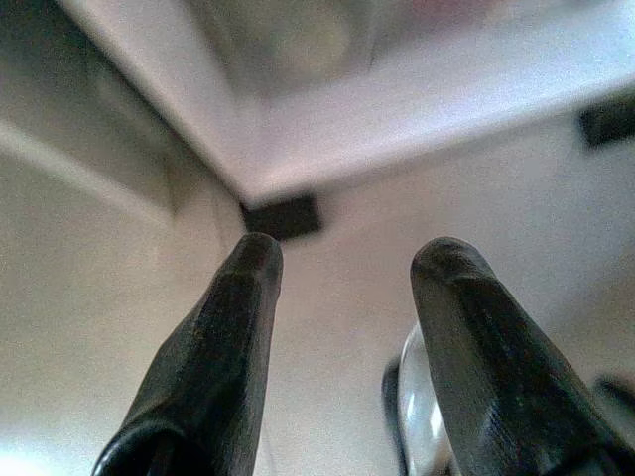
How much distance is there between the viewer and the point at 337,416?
559 millimetres

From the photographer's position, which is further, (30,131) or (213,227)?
(213,227)

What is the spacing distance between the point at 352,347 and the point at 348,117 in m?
0.326

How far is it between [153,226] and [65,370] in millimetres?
244

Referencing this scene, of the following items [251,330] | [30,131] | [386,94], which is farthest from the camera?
[386,94]

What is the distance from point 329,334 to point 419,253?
0.501 m

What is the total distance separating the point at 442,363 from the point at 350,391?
517mm

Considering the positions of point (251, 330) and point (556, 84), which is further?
point (556, 84)

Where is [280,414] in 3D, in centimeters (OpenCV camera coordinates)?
(-5.8, 24.8, 56.4)

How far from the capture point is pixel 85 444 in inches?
22.22

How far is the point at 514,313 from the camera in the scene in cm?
6.9

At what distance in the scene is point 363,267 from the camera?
1.987ft

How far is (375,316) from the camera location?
0.586 metres

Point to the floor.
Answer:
[475,199]

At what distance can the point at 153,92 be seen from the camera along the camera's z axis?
297 mm

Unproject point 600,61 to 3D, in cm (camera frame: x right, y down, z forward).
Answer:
(40.2, -25.2, 58.0)

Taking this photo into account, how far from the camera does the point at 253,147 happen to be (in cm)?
55.5

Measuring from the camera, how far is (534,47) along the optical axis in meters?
0.584
